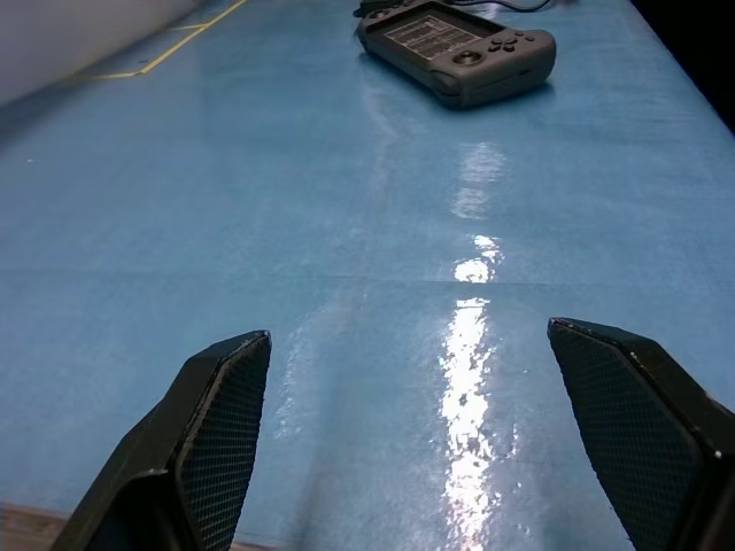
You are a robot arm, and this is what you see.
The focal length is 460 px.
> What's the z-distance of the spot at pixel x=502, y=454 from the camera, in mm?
145 mm from the camera.
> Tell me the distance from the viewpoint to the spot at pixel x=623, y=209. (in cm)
It's roughly 24 cm from the lens.
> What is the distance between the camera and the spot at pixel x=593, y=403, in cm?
I'd say 9 cm.
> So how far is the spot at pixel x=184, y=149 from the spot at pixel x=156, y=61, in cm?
That's roughly 24 cm.
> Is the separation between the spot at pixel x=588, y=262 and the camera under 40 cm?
yes
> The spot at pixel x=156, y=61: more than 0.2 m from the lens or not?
yes
